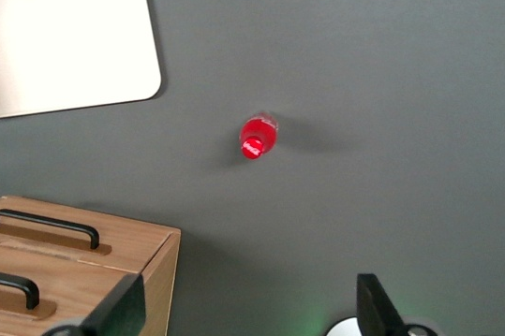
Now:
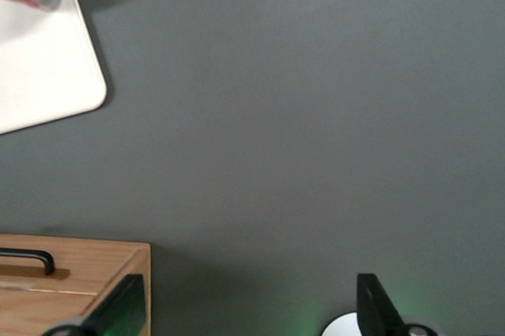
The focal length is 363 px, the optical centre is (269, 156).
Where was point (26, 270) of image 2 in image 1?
[73, 242]
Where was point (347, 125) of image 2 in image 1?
[380, 145]
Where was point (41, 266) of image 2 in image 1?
[88, 239]
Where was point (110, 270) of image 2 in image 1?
[147, 250]
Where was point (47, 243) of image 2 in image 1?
[90, 218]
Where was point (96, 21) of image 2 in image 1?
[160, 18]
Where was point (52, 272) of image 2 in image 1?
[97, 247]
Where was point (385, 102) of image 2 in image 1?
[420, 128]
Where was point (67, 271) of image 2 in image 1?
[110, 248]
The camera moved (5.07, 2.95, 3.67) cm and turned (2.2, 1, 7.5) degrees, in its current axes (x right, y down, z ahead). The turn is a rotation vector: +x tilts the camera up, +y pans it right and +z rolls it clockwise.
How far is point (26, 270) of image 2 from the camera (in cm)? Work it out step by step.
Same point in image 1: (73, 242)
Lens distortion: small
Corrected for the turn = (73, 242) rotated by (-2.2, -1, -7.5) degrees = (77, 284)
Parallax in x = 77 - 26 = 51 px
Pixels from centre = 77 - 269 = -192 px
Depth = (focal length * move right - pixels from centre * move ahead) / parallax = (363 * 5.07 - (-192) * 3.67) / 51 = (1840.41 - (-704.64)) / 51 = 2545.05 / 51 = 49.9 cm
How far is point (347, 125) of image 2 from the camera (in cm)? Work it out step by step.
Same point in image 1: (380, 145)
Lens distortion: small
Corrected for the turn = (380, 145) rotated by (-2.2, -1, -7.5) degrees = (372, 145)
Parallax in x = 372 - 347 = 25 px
Pixels from centre = 372 - 269 = 103 px
Depth = (focal length * move right - pixels from centre * move ahead) / parallax = (363 * 5.07 - 103 * 3.67) / 25 = (1840.41 - 378.01) / 25 = 1462.4 / 25 = 58.5 cm
